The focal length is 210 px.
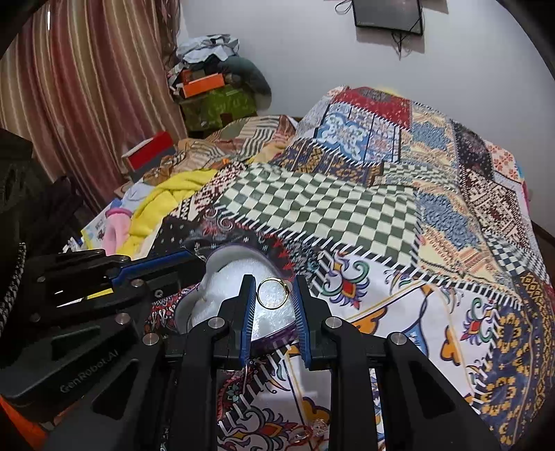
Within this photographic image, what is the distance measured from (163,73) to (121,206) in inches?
51.23

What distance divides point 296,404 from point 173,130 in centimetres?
182.6

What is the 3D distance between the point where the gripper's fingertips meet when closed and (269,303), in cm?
4.1

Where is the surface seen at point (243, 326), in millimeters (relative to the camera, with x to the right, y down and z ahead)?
(-11, 38, 78)

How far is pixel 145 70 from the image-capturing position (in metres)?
1.100

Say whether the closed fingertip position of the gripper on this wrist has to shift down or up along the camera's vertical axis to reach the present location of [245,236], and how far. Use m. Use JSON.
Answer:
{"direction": "up", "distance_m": 0.029}

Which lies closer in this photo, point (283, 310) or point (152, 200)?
point (283, 310)

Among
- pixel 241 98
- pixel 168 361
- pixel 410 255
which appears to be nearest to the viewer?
pixel 168 361

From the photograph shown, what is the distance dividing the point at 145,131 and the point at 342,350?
6.003 ft

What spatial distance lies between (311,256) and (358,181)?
0.749 feet

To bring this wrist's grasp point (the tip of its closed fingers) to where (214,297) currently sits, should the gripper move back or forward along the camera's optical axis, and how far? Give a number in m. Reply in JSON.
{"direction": "forward", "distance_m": 0.045}

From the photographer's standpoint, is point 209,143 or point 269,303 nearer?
point 269,303

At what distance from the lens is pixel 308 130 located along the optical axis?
0.488 meters

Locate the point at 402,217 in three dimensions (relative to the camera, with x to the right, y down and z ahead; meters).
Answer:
(0.146, -0.013, 0.204)

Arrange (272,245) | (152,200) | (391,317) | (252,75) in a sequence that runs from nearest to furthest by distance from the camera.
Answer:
(391,317) → (272,245) → (152,200) → (252,75)

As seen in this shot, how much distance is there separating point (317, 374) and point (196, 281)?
115mm

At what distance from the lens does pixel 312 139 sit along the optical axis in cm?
44.5

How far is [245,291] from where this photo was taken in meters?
0.102

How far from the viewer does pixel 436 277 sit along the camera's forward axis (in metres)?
0.151

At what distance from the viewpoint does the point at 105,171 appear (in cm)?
118.8

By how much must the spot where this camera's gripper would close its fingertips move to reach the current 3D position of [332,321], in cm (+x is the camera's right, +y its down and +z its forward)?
(2.4, 0.0, -5.1)

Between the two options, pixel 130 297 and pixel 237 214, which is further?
pixel 237 214

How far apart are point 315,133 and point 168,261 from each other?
457 mm

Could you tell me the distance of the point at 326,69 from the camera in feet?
3.539

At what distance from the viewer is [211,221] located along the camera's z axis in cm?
24.8

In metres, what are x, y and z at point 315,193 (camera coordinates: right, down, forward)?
(0.057, -0.046, 0.267)

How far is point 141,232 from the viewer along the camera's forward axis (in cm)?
38.1
